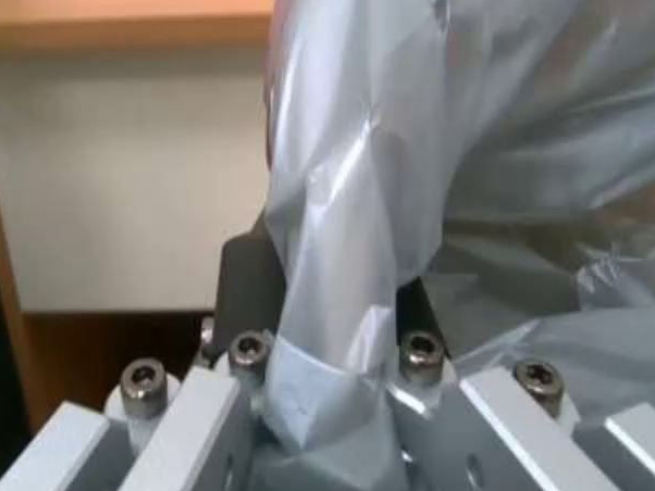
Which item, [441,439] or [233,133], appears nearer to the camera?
[441,439]

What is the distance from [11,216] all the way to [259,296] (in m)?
0.289

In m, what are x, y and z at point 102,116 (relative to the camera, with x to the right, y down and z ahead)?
(-0.138, -0.060, 0.311)

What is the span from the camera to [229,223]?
1.142 ft

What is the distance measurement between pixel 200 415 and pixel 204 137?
256 millimetres

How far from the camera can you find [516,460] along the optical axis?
0.262ft

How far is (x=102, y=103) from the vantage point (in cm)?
30.7

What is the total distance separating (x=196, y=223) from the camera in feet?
1.135

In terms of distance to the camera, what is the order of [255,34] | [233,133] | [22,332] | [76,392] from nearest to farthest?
[255,34] → [233,133] → [22,332] → [76,392]

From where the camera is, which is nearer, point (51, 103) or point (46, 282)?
point (51, 103)

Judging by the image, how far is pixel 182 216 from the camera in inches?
13.53

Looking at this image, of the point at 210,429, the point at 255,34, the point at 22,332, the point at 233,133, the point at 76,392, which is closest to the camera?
the point at 210,429

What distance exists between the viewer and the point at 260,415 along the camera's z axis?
0.100 meters

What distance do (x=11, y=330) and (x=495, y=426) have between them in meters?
0.381

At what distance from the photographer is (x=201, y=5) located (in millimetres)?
291

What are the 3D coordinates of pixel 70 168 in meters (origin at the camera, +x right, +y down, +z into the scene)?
(-0.165, -0.037, 0.323)

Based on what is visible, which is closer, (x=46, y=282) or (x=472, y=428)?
(x=472, y=428)

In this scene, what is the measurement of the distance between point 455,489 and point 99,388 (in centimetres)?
51.4

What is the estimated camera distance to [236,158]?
330 mm

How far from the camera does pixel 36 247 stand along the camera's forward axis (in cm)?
34.3

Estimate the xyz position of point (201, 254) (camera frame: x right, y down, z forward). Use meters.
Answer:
(-0.086, 0.004, 0.357)

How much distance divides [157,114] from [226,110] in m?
0.043
